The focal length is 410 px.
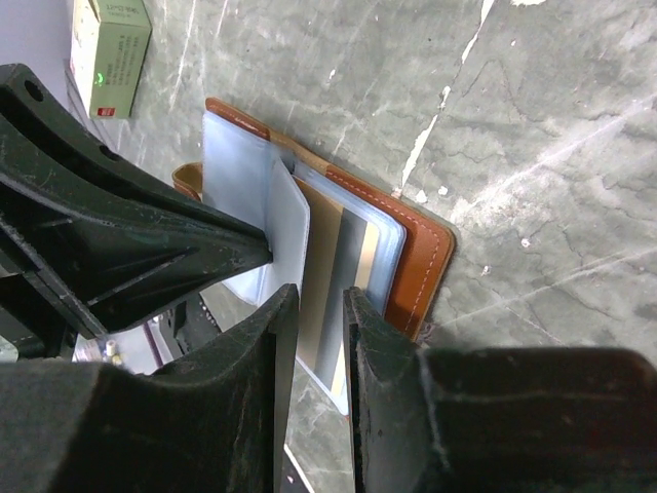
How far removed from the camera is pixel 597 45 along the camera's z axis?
3.36 inches

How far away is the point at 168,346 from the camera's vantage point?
0.404m

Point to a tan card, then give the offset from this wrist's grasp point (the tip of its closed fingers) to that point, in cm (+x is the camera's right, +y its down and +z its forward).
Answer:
[320,257], offset (-0.3, -1.1, 1.7)

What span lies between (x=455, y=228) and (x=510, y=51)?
1.95 inches

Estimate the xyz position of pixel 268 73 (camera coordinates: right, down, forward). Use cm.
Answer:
(-3.0, -7.6, 18.0)

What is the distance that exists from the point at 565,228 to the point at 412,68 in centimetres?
6.4

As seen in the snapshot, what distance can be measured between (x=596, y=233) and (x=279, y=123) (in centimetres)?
13.4

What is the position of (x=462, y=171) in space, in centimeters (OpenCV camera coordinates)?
(3.7, -2.1, 11.7)

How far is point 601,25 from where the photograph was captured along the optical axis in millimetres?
84

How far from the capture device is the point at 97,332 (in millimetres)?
170

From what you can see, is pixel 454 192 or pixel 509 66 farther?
pixel 454 192

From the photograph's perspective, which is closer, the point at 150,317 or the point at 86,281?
the point at 86,281

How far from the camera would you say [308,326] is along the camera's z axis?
18.8 centimetres

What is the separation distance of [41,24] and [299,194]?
50.8cm

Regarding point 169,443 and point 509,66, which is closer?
point 169,443

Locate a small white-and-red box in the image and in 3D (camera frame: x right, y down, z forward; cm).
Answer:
(112, 51), at (-15.6, -13.4, 27.9)

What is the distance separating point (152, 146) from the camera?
1.073 feet

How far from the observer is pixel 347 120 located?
14.8cm

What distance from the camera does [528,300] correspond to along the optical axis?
0.361 ft
